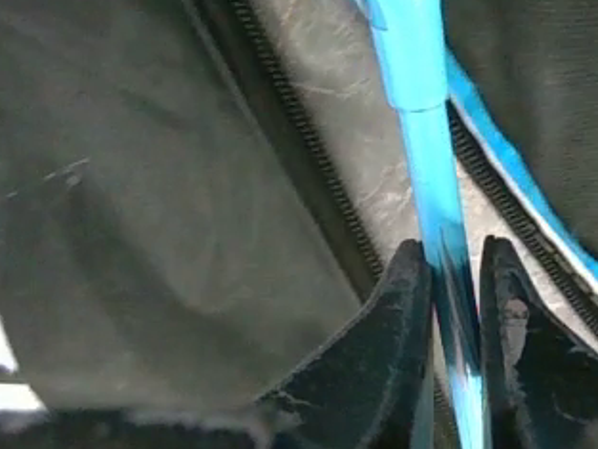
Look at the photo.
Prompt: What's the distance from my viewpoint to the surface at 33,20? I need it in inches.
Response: roughly 6.9 inches

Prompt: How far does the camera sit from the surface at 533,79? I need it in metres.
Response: roughly 0.183 metres

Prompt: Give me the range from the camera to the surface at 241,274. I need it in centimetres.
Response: roughly 19.6 centimetres

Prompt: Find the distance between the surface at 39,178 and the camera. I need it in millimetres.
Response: roughly 188 millimetres

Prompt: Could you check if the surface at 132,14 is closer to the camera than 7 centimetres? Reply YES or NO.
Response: NO

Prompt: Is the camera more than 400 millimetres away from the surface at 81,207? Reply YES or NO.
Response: NO

